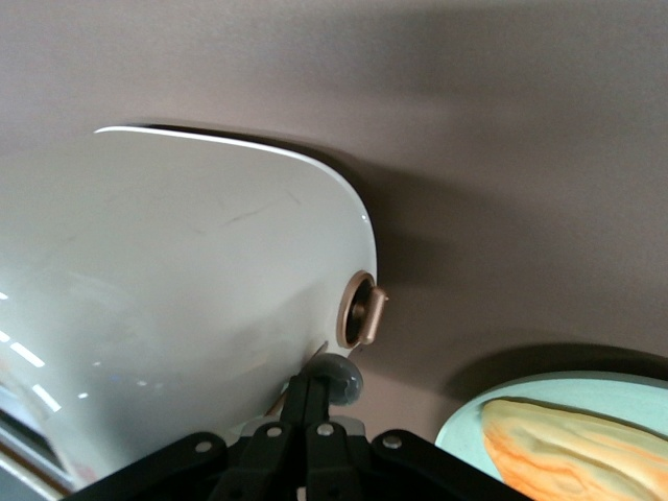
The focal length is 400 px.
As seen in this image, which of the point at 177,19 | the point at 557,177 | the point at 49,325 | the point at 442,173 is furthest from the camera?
the point at 177,19

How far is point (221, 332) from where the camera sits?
0.420 feet

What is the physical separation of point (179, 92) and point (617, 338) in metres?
0.279

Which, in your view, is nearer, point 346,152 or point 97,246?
point 97,246

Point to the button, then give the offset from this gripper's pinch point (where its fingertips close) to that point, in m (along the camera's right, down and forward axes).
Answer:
(339, 379), offset (0.010, -0.002, 0.005)

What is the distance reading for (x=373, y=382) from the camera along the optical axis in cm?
28.5

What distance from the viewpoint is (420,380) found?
264 mm

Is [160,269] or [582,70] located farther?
[582,70]

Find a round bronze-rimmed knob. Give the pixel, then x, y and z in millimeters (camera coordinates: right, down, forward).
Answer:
[364,310], at (13, 29, 197)

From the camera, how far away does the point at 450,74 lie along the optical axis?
6.92 inches

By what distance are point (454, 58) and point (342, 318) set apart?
4.87 inches

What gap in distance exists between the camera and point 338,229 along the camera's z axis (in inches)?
7.33

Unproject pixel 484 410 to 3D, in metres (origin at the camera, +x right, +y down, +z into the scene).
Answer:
(0.085, 0.093, 0.232)

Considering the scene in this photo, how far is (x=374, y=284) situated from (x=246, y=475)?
133 mm

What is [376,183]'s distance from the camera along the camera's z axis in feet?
0.707

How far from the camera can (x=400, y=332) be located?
254 millimetres

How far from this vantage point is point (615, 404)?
20.2 centimetres

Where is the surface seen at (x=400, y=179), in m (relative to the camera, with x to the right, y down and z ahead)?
(0.032, -0.037, 0.208)
